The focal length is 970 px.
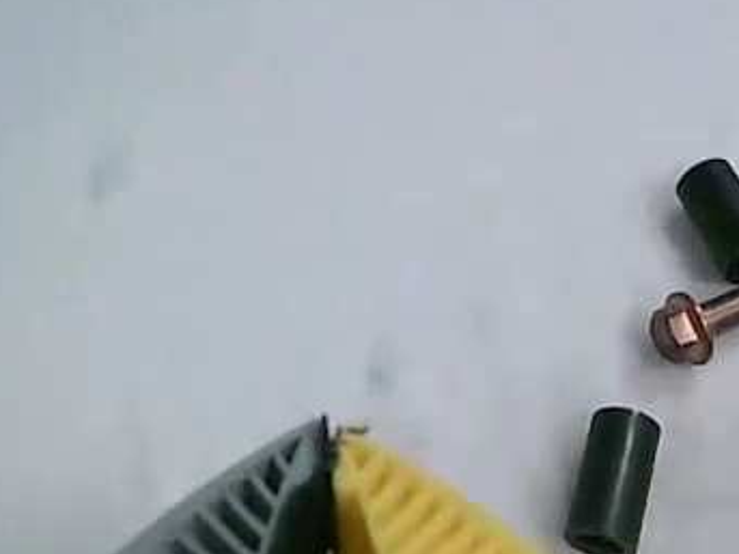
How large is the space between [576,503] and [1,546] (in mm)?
154

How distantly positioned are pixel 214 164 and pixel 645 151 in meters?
0.14

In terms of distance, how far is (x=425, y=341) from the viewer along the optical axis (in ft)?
0.92

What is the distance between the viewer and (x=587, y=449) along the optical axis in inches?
9.47

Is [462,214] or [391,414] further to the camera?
[462,214]

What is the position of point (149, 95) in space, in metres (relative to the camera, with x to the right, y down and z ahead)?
(-0.081, -0.066, 0.362)

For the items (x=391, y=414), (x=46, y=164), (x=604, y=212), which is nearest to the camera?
(x=391, y=414)

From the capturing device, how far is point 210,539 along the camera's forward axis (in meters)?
0.11

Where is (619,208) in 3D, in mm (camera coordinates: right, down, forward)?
(76, -21, 294)

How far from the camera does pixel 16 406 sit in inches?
11.47

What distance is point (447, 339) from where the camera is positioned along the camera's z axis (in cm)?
27.8

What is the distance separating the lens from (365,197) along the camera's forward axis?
0.32m

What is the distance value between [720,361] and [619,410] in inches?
1.53

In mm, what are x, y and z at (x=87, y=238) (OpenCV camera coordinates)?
(-94, -13, 327)

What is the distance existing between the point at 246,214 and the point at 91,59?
0.11m

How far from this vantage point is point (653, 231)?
0.939ft

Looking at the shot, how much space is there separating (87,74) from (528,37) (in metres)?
0.17

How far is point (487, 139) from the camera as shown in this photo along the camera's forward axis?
31.9 centimetres

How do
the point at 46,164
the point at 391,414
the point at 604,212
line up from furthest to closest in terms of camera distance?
the point at 46,164 > the point at 604,212 > the point at 391,414

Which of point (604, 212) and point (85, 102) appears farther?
point (85, 102)

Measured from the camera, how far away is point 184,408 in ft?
0.92

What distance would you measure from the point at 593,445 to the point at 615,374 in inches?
1.22

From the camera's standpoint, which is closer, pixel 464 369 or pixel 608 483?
pixel 608 483
